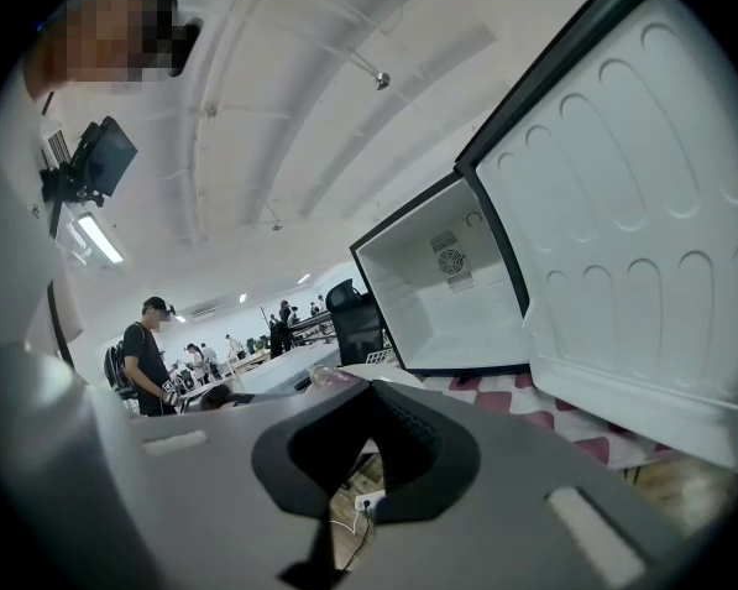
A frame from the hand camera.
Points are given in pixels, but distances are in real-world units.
Measured point to point, pixel [432, 125] and pixel [277, 149] are 2.93 m apart.
The distance of pixel [359, 146] from pixel [236, 252] is about 3.72 m.
The estimated depth of pixel [265, 134] from the camera is 2.09 m.
The picture puts pixel [236, 252] at a depth of 4.04 m.
Looking at pixel [235, 316] and pixel [432, 125], the one further back is pixel [235, 316].
In the comparison between pixel [277, 149] and pixel [359, 146], the closer to the camera is pixel [277, 149].
The vector from pixel [242, 272] to pixel [265, 134] has a length of 3.30 m.
From the viewpoint of this photo, pixel [242, 272] is 4.26 m away.
